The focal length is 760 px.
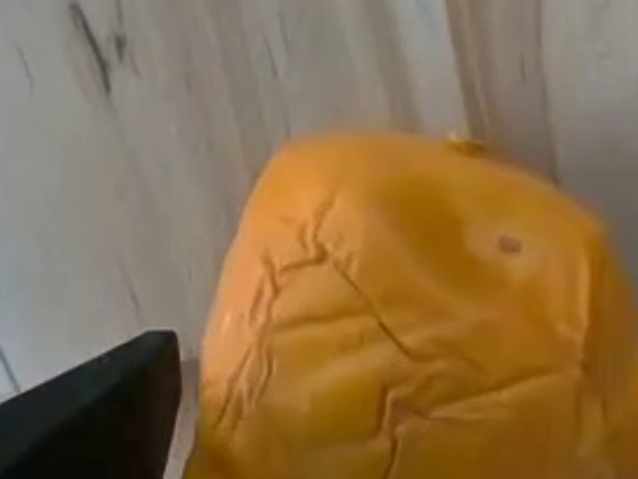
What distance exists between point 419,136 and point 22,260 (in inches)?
2.56

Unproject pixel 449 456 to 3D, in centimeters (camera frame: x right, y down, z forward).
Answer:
(1.2, 2.0, 7.0)

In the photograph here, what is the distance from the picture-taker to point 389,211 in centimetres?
7.6

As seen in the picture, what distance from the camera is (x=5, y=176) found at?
12.0cm

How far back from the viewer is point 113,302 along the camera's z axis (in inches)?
4.82

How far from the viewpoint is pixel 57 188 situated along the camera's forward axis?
0.391 ft

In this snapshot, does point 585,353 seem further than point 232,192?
No

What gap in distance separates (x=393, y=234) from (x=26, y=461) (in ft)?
0.132

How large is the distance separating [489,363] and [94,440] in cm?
4.3

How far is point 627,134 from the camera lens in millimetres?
109

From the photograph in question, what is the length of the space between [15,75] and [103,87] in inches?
0.53

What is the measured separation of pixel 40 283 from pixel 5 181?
0.055ft

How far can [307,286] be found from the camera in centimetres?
7.4

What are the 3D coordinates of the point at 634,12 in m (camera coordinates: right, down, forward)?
(0.045, -0.032, 0.105)

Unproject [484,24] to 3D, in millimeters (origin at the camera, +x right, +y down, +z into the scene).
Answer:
(24, -31, 108)

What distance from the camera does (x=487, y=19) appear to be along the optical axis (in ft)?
0.352

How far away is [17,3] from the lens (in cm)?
11.3

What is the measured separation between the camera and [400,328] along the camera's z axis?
7.1 centimetres

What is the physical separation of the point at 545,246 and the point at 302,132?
48 millimetres

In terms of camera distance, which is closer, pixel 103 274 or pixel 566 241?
pixel 566 241
